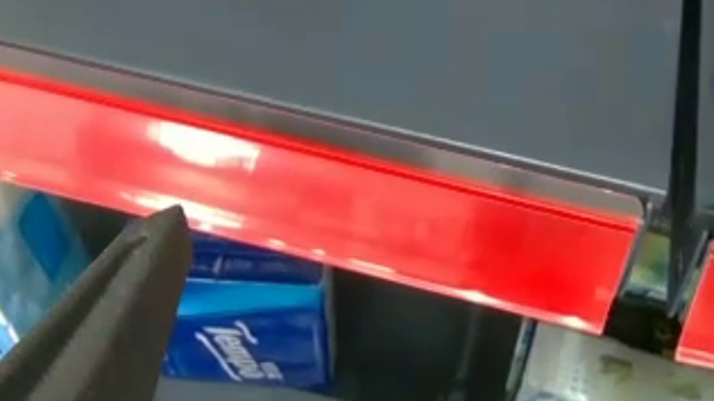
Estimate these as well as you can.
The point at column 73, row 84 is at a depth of 26.3 centimetres.
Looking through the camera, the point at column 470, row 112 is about 24.7 centimetres away.
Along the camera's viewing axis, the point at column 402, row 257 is 24.2 centimetres out.
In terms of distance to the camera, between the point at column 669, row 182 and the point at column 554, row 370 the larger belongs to the point at column 554, row 370.
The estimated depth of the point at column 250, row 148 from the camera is 24.5 centimetres.
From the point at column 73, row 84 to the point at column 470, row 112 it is 13.3 centimetres.
